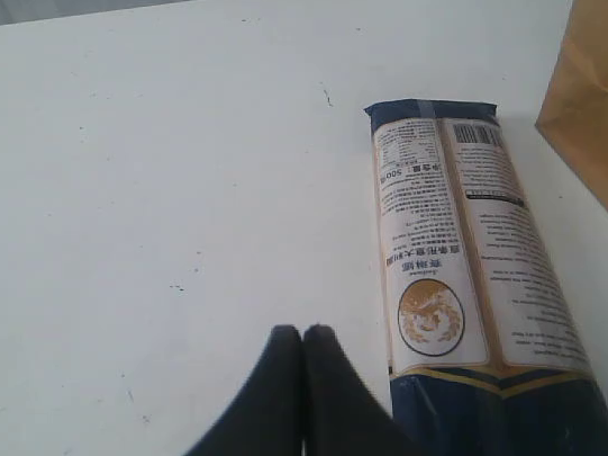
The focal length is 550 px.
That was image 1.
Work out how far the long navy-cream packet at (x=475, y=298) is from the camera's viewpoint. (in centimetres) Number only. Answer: 25.7
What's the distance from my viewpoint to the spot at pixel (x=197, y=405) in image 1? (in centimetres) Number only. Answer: 27.5
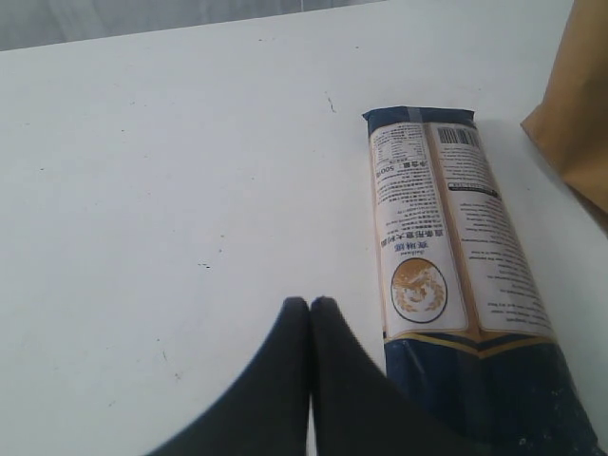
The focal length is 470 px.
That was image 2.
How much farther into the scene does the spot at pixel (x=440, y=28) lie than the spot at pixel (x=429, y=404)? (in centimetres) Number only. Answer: 36.1
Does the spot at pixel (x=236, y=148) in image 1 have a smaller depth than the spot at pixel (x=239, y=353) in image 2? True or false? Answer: false
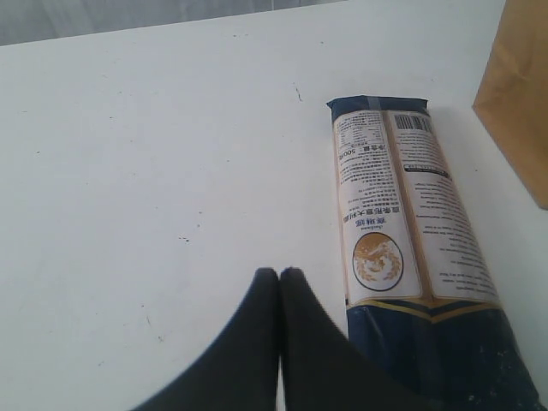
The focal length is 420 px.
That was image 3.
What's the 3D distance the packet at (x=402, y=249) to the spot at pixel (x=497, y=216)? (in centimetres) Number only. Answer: 10.9
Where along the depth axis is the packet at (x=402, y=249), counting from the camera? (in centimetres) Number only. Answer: 25.4
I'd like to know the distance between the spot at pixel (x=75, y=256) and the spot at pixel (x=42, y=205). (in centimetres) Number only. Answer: 8.4
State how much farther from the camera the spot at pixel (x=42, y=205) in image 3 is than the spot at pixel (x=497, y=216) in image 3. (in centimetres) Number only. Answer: 7.0
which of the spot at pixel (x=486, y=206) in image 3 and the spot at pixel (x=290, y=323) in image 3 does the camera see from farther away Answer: spot at pixel (x=486, y=206) in image 3
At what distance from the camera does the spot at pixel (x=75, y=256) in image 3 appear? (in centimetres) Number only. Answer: 33.4
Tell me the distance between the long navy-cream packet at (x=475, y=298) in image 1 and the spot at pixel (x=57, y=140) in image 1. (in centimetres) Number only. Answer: 37.7
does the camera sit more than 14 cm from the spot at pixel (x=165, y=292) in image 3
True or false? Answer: true
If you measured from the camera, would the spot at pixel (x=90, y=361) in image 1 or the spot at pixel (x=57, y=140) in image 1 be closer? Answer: spot at pixel (x=90, y=361) in image 1
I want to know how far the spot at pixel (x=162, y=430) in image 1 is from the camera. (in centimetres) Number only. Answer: 26.7
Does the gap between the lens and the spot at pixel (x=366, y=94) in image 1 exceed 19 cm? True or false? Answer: true
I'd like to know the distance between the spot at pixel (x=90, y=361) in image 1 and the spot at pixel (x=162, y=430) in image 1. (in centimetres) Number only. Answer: 6.3
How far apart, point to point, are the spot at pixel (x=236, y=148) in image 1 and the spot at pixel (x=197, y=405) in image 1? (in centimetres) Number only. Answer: 22.0
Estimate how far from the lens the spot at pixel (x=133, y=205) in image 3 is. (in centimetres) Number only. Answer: 37.1
